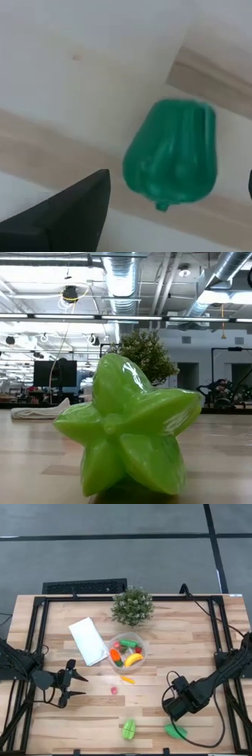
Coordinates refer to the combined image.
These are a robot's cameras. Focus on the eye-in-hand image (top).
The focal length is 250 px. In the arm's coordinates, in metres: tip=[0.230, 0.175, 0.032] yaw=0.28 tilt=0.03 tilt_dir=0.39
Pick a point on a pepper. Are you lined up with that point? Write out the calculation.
Pepper: pixel (172, 153)
Going straight down, the gripper lands at: (180, 178)
Error right in the picture ~ -0.003 m
Error up in the picture ~ 0.010 m
Picture right, in the arm's axes = (cos(yaw), sin(yaw)) = (cos(0.28), sin(0.28)) = (0.961, 0.276)
Picture up, in the arm's axes = (-sin(yaw), cos(yaw)) = (-0.276, 0.961)
Move = error right * picture right + error up * picture up = -0.003 * (0.961, 0.276) + 0.010 * (-0.276, 0.961) = (-0.006, 0.009) m
Goal = tip + move = (0.230, 0.175) + (-0.006, 0.009) = (0.224, 0.184) m
Length of the move = sqrt((-0.006)**2 + 0.009**2) = 0.011 m
Lined up (within 0.02 m)? 0.011 < 0.02, so yes
